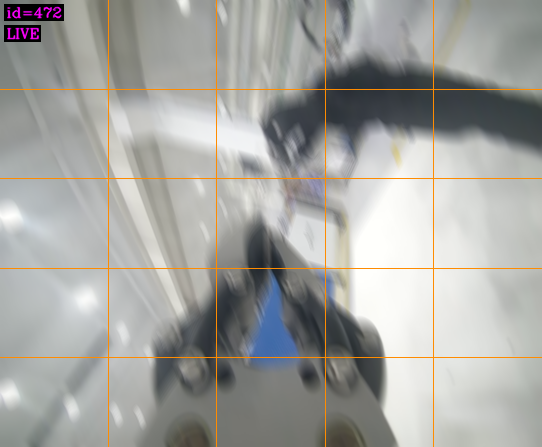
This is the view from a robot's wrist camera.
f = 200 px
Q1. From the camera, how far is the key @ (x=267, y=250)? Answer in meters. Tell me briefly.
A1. Around 0.12 m.

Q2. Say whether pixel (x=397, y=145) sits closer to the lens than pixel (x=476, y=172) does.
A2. no

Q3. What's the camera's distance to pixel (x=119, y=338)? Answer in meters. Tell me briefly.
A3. Close to 4.40 m.

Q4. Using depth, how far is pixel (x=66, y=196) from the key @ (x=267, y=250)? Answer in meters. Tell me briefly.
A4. ~4.75 m

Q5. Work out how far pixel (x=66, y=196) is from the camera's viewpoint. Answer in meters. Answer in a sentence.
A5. That's 3.29 m.

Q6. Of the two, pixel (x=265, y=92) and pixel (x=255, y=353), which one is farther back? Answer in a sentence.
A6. My answer is pixel (x=265, y=92).

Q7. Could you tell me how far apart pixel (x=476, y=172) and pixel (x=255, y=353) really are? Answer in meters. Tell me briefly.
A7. Approximately 2.63 m.

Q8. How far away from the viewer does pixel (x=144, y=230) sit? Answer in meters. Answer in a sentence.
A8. Its depth is about 4.60 m.

